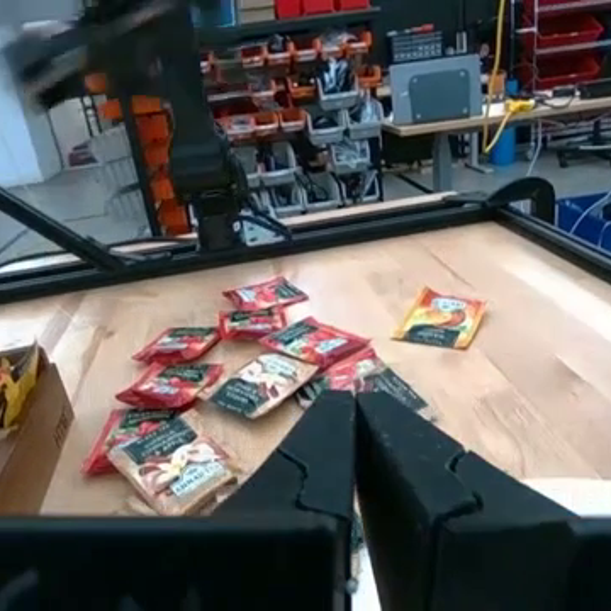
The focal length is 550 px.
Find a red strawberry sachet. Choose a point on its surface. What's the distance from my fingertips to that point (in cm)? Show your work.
Where the fingertips would meet: pixel (351, 401), depth ≈ 10.9 cm
Red strawberry sachet: pixel (274, 294), depth ≈ 59.0 cm
Ahead = object depth - fingertip depth = 59.0 - 10.9 = 48.1 cm
Right of the fingertips ≈ -3.6 cm
Down from the fingertips ≈ -3.3 cm
Straight-line distance = sqrt(ahead^2 + right^2 + down^2) = sqrt(48.1^2 + (-3.6)^2 + (-3.3)^2) = 48.3 cm
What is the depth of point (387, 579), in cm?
8.0
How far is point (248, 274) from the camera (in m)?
0.67
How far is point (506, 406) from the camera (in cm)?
36.8
